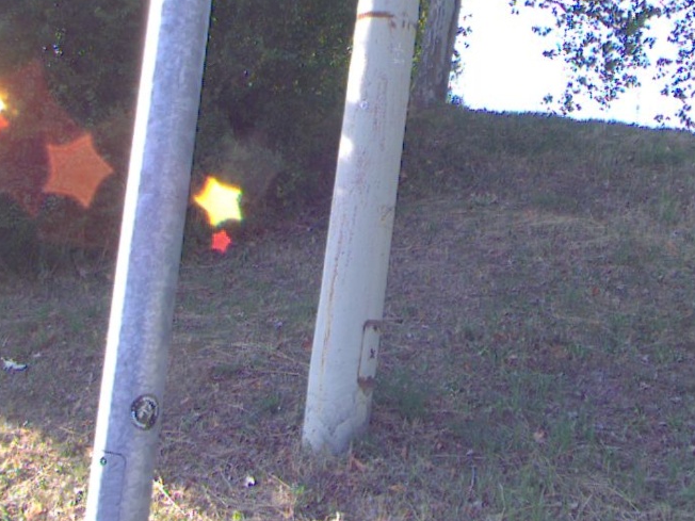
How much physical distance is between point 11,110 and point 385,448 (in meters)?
5.27

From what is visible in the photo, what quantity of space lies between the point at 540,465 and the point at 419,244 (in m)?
4.41

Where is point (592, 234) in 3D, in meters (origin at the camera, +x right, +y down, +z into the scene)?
(2.20, -0.21, 9.40)

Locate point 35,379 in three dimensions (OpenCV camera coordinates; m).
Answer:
(-2.01, 0.75, 6.84)

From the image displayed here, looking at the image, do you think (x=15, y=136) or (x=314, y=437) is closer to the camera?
(x=314, y=437)

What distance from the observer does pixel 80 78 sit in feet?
31.0

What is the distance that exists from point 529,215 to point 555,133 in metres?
3.31

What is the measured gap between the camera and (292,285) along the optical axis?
8.66 meters

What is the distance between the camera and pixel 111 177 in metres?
9.57

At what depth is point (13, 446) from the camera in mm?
5933

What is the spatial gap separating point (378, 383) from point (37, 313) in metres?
3.18

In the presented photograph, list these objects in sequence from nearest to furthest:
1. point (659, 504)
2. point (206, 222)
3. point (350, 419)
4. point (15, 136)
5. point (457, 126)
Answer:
point (659, 504), point (350, 419), point (15, 136), point (206, 222), point (457, 126)

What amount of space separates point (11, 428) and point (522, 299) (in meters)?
3.78

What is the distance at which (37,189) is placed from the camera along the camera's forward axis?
918cm

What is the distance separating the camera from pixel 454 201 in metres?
10.7

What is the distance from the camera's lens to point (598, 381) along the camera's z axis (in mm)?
6466

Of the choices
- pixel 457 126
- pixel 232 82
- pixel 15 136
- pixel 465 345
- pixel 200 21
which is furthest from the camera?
pixel 457 126

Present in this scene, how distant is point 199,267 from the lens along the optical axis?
368 inches

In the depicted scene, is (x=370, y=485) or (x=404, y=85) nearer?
(x=370, y=485)

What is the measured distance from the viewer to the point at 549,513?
4.82m

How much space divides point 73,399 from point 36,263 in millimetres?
3033

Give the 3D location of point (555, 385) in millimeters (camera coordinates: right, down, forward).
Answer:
(1279, 738, 6375)

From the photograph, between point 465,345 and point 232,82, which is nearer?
point 465,345
